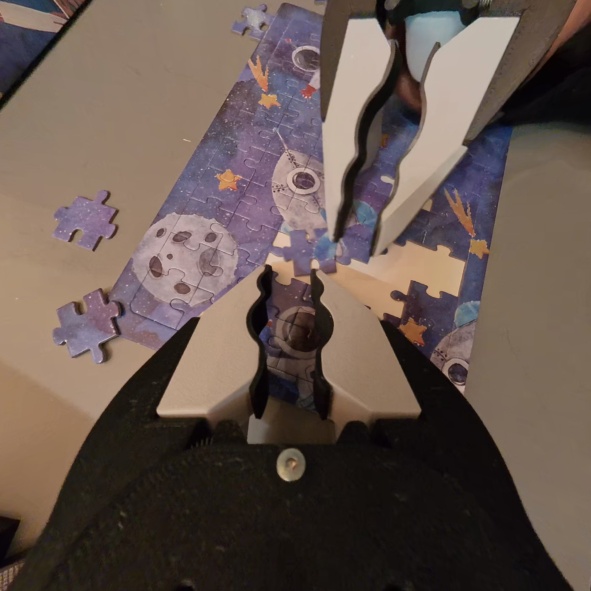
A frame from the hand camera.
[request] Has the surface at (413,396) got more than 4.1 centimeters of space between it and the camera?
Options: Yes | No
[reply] Yes
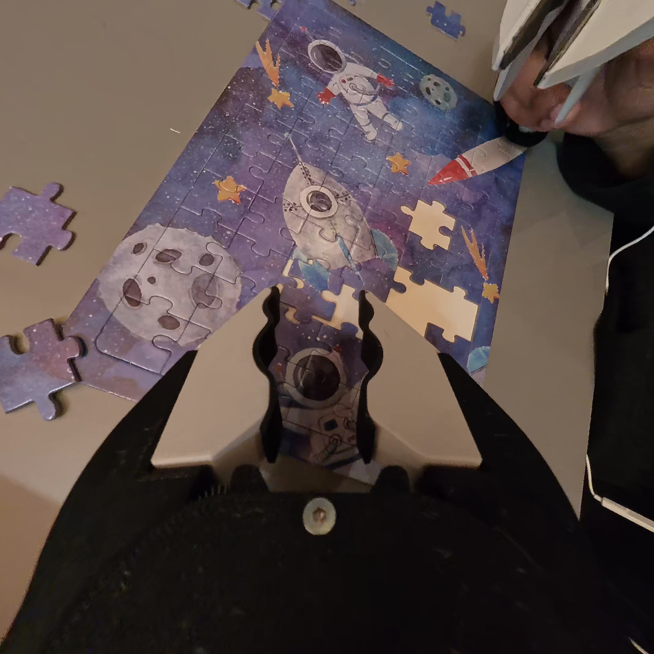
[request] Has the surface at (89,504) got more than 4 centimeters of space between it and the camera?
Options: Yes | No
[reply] Yes
